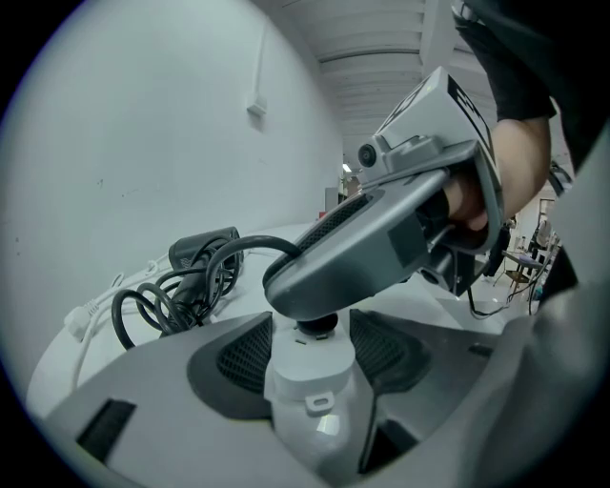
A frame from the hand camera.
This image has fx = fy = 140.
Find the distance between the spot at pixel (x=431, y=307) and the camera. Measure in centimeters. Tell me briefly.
13.4 cm.

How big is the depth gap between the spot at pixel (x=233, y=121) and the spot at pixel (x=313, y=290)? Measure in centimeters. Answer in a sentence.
I'd say 34.6 cm.

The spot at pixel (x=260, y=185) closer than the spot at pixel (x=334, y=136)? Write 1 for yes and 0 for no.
1

